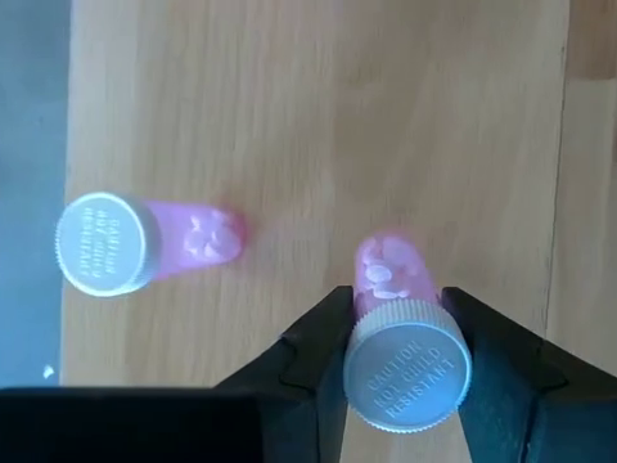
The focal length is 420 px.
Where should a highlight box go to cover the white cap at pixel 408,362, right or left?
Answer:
Right
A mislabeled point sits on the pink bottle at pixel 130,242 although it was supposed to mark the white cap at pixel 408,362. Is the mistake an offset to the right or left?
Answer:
Left
